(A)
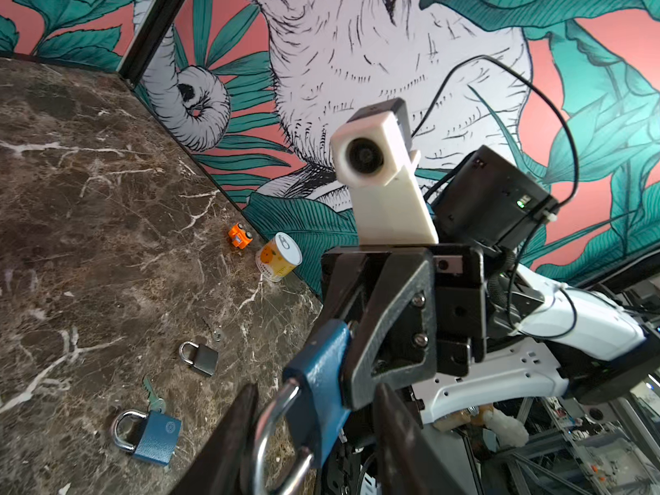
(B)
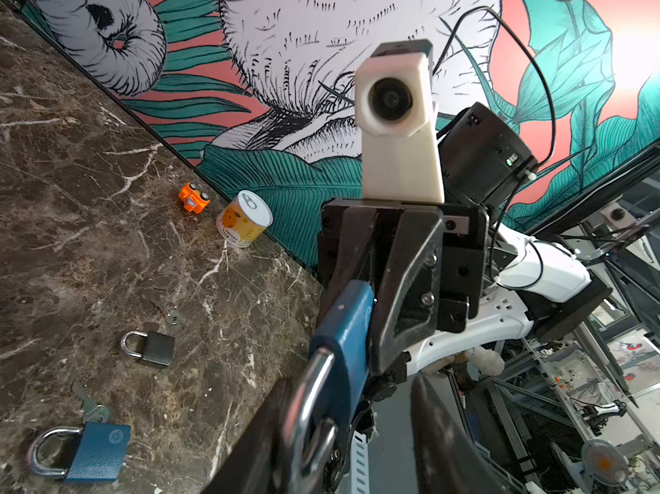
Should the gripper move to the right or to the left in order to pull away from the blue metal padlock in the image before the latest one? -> right
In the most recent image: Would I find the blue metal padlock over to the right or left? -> left
